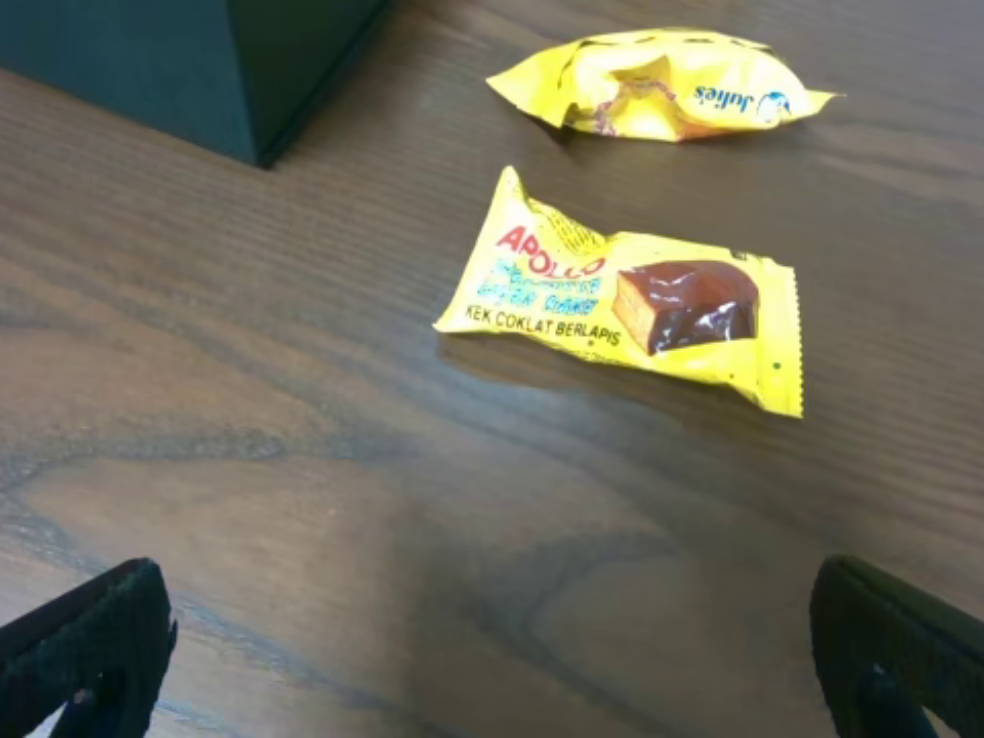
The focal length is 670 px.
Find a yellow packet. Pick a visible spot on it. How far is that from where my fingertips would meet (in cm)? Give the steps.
Where the fingertips would meet: pixel (478, 610), depth ~ 9.5 cm
Yellow packet: pixel (679, 308), depth ~ 19.5 cm
Forward = object depth - fingertip depth = 19.5 - 9.5 = 10.0 cm
Right of the fingertips ~ 5.9 cm
Down from the fingertips ~ -5.2 cm
Straight-line distance = sqrt(forward**2 + right**2 + down**2) = sqrt(10.0**2 + 5.9**2 + (-5.2)**2) = 12.7 cm
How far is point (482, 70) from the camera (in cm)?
26.8
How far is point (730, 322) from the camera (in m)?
0.197
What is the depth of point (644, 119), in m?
0.251
